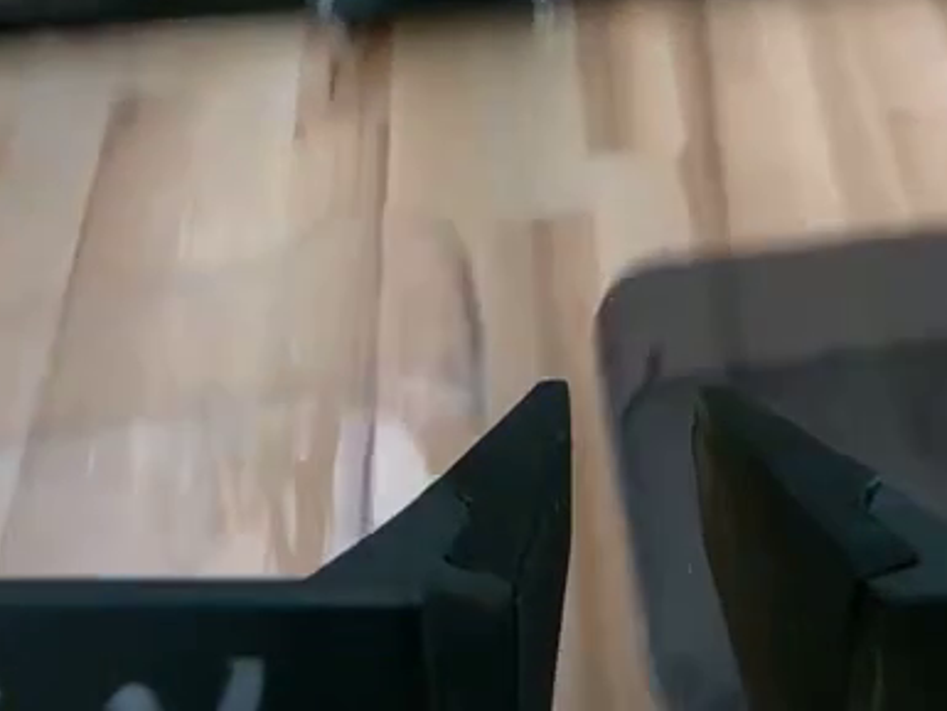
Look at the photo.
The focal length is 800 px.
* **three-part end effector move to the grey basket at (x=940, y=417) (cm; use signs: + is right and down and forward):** [13, 10, 17]
